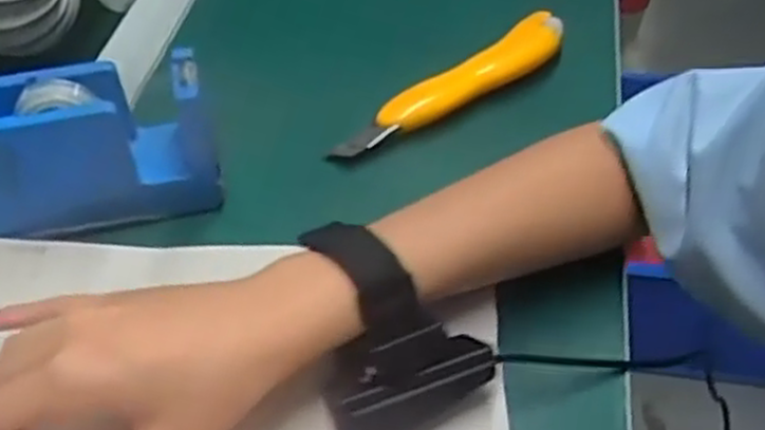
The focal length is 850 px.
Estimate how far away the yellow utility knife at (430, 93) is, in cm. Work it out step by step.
Opposite edges: (328, 158), (560, 18)
Physical size across the line of sight ≈ 16.5 cm
Size in the image = √((560 − 328)² + (158 − 18)²) = 271 px
Depth = focal length × physical size ÷ size in the image = 850 × 16.5 ÷ 271 = 51.8 cm
